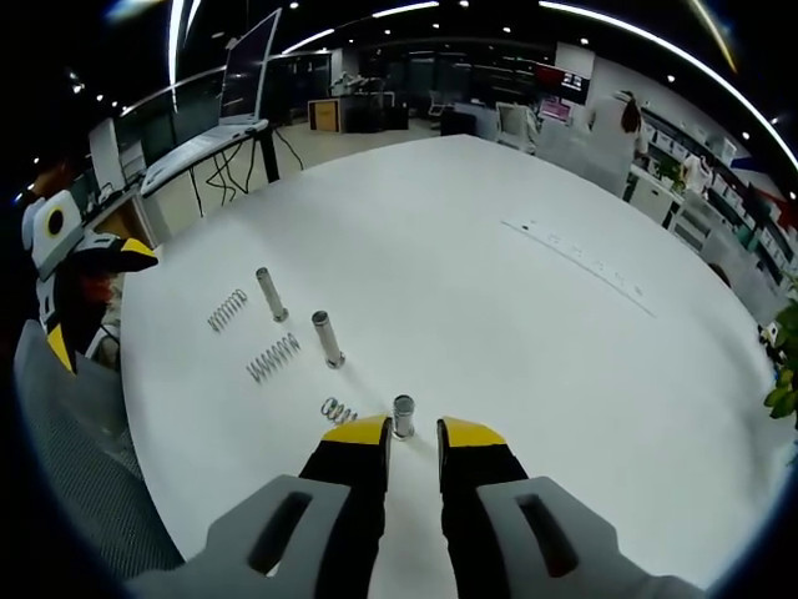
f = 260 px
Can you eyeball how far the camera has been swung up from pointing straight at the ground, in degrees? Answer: Approximately 43 deg
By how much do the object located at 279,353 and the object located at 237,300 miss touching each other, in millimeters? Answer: Approximately 67 mm
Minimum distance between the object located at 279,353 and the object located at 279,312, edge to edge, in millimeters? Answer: Approximately 22 mm
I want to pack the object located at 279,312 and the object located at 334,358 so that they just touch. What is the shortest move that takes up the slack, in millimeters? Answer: Approximately 69 mm
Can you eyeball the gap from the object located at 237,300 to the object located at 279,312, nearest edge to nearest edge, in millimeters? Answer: Approximately 52 mm
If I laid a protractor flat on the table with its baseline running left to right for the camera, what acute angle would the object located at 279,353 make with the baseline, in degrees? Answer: Approximately 49 deg
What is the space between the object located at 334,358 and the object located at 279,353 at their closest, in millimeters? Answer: Approximately 32 mm
